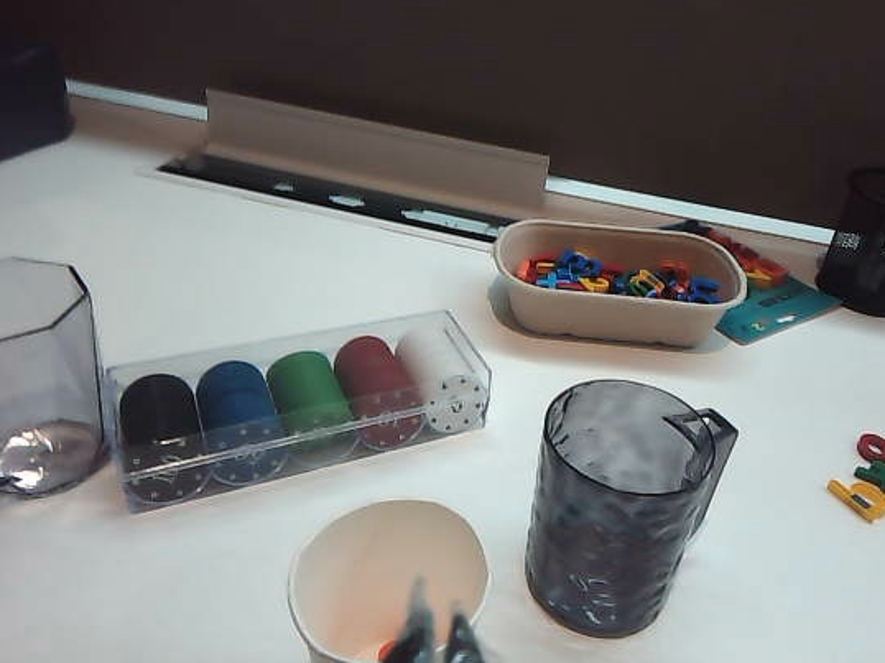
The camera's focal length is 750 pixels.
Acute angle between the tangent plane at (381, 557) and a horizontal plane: 83°
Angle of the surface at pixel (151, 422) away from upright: 88°
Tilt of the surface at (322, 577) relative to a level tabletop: 80°
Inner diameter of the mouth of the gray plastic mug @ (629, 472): 74 mm
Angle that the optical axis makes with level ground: 34°
